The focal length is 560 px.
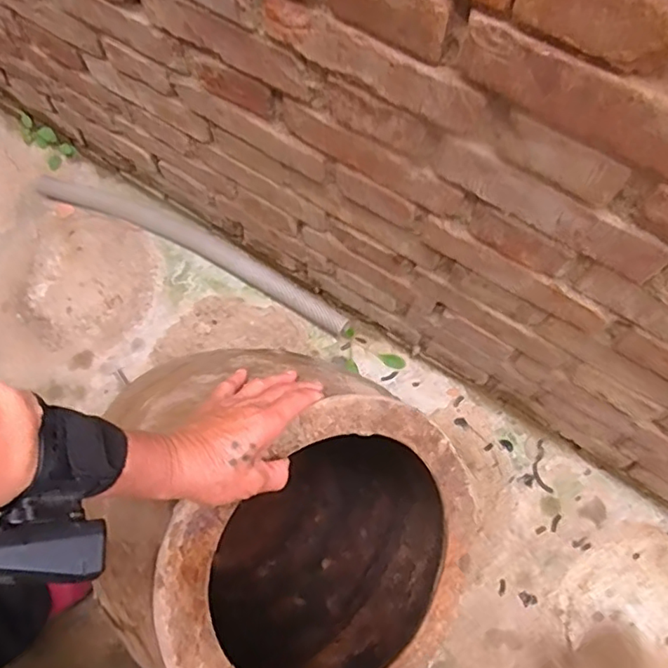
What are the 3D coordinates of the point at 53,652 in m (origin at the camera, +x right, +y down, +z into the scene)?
(-0.433, 0.493, 0.865)

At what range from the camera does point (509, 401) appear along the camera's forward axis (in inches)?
36.10

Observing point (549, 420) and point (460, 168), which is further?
point (549, 420)

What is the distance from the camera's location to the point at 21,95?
108.6 centimetres

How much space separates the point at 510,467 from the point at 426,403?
0.169m

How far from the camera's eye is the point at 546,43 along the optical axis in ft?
1.304

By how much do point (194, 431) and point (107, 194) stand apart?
0.868 metres

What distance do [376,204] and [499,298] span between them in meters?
0.190

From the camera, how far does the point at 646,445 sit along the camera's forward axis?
2.475 feet

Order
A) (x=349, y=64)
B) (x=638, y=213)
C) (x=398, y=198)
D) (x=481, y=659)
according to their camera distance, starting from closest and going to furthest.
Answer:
(x=638, y=213), (x=349, y=64), (x=398, y=198), (x=481, y=659)

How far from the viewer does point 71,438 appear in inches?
12.27

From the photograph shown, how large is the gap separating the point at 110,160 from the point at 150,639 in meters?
0.925

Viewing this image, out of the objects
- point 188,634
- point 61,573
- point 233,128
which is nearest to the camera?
point 61,573

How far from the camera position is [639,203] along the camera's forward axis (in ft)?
1.508

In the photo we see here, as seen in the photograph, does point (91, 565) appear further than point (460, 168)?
No

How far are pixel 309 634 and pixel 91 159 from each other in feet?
3.200

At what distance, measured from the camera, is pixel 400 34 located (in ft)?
1.515

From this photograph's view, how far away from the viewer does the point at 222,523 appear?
402 millimetres

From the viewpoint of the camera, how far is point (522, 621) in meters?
0.851

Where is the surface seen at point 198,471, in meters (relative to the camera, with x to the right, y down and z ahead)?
(-0.089, 0.090, 0.370)

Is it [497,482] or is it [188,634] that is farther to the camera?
[497,482]

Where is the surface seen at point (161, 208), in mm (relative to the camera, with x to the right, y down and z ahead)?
(-337, -247, 1099)

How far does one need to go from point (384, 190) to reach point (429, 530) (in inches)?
15.08
